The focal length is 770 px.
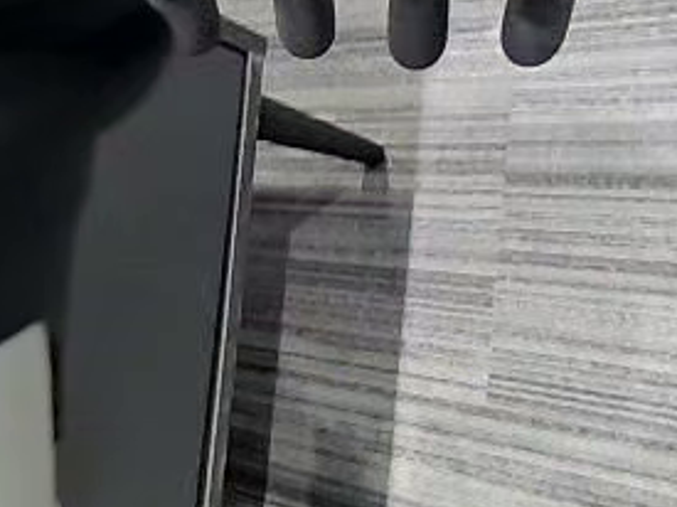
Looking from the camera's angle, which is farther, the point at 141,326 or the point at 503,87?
the point at 503,87

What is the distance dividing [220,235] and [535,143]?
0.30 meters

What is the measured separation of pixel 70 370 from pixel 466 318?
1.192 ft

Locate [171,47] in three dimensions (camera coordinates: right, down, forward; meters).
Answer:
(-0.017, -0.021, 0.079)

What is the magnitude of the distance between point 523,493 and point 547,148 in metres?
0.28

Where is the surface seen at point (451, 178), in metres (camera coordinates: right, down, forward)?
(0.102, -0.068, 0.693)

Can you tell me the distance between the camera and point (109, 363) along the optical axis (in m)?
0.44

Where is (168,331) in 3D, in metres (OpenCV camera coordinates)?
(-0.102, 0.046, 0.471)

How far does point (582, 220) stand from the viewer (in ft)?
2.06

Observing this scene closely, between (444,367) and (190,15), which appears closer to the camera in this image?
(190,15)

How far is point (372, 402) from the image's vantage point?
0.72 m

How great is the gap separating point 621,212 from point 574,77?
0.12 metres

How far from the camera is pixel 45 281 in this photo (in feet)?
0.23

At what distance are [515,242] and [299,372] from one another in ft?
0.83

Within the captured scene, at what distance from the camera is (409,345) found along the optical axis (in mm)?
704

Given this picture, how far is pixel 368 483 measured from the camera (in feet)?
2.36

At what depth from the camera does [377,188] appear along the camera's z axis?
2.408ft

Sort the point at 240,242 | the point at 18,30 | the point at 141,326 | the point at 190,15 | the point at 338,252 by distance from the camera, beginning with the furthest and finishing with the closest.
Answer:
the point at 338,252, the point at 240,242, the point at 141,326, the point at 190,15, the point at 18,30

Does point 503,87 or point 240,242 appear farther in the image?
point 503,87

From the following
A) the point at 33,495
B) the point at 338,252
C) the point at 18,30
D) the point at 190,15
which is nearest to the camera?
the point at 18,30

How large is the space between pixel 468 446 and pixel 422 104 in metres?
0.31

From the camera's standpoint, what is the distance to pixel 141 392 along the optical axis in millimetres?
457

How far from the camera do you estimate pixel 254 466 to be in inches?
31.09
